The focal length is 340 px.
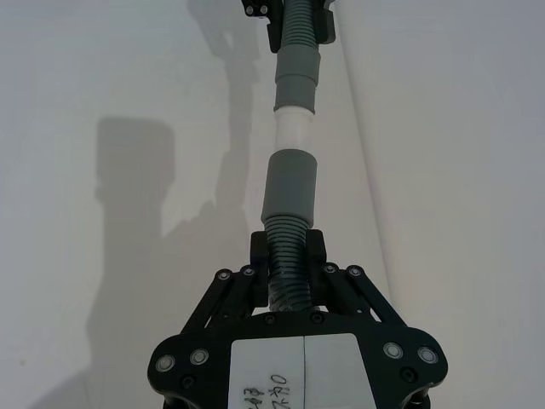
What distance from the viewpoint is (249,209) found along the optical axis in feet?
0.94

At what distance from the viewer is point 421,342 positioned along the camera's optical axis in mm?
106

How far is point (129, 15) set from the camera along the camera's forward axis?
25.9cm

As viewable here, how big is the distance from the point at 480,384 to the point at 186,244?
384 millimetres

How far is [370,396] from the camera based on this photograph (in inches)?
3.51

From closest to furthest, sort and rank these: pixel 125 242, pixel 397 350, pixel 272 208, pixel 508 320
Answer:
pixel 397 350 < pixel 272 208 < pixel 125 242 < pixel 508 320

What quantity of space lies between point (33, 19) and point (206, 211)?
0.17 metres

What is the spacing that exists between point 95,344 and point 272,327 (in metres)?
0.15

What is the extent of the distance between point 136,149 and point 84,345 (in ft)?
0.43

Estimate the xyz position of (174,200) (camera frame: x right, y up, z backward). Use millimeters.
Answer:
(-73, 3, -246)

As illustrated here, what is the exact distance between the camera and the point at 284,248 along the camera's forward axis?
0.16 metres

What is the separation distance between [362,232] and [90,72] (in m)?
0.30

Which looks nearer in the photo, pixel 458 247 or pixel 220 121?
pixel 220 121

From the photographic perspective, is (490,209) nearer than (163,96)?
No

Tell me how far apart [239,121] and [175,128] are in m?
0.06

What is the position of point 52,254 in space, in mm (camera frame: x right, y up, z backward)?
(-132, -30, -197)

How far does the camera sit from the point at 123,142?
0.763 ft

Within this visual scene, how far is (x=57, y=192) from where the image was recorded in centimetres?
20.4

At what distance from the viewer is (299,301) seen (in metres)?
0.15

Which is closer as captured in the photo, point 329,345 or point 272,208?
point 329,345

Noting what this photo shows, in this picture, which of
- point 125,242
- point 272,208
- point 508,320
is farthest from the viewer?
point 508,320

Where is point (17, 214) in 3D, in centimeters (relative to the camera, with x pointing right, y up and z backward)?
(-14.9, -0.6, -19.2)

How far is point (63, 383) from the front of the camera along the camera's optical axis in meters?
0.19
